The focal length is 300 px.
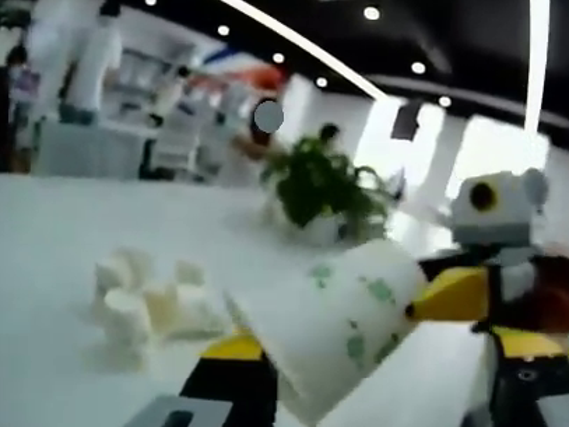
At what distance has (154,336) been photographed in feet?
1.17

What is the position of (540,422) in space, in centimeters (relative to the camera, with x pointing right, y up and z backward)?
(5.5, -5.2, -3.7)

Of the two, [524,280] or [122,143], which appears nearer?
[524,280]

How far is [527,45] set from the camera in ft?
6.74

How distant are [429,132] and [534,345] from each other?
5793 millimetres

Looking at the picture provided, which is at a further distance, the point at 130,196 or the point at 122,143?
the point at 122,143

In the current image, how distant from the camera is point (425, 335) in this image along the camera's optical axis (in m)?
0.50

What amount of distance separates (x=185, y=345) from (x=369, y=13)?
3.15 m

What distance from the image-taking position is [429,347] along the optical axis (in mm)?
456

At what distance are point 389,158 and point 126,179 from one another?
5247 millimetres

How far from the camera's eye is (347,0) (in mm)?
2941

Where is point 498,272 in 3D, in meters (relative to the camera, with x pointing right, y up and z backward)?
(0.119, -0.035, -0.135)

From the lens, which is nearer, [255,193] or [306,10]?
[255,193]

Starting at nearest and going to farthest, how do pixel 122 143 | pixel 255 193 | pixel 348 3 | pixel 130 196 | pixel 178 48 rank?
1. pixel 130 196
2. pixel 122 143
3. pixel 255 193
4. pixel 348 3
5. pixel 178 48

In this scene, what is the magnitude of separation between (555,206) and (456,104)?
8.832 ft

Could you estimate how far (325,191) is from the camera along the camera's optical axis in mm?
806

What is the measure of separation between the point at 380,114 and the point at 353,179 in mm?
5448

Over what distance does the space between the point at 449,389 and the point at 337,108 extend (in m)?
6.51

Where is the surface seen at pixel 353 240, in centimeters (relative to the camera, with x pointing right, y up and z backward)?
(21.4, -8.4, -91.5)

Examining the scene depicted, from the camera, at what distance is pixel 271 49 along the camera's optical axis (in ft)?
18.04

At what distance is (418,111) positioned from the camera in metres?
2.00

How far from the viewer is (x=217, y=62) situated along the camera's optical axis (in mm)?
4930

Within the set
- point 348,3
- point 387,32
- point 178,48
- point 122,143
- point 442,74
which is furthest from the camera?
point 178,48
